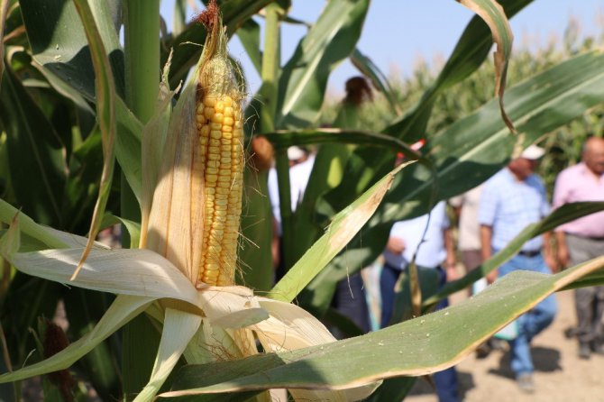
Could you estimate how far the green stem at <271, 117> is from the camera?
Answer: 4.3 feet
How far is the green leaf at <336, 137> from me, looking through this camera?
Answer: 4.0 feet
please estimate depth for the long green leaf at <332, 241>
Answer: 3.3 feet
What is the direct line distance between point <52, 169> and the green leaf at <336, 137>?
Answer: 1.1 feet
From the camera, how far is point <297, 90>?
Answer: 4.8 feet
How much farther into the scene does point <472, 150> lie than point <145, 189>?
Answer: 1.5 feet
